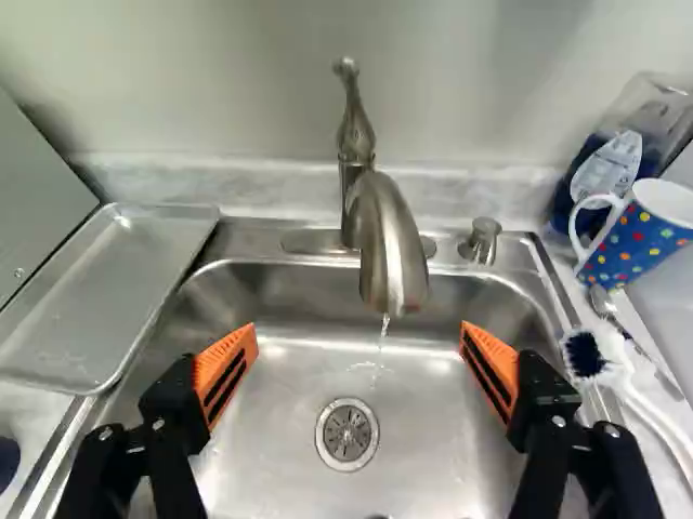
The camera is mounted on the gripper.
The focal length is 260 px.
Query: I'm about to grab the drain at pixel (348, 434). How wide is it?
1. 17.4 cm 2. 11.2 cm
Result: 2
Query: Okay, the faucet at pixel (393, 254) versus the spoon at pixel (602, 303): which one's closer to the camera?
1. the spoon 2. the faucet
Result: 2
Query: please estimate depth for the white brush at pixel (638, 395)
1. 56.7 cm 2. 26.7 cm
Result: 2
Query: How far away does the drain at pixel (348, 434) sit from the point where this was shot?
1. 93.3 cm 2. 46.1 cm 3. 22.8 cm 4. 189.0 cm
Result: 2
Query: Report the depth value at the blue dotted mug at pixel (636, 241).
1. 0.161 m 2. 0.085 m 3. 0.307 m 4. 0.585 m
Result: 3
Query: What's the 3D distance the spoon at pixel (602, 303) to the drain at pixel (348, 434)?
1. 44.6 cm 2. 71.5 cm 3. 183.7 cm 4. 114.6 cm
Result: 1
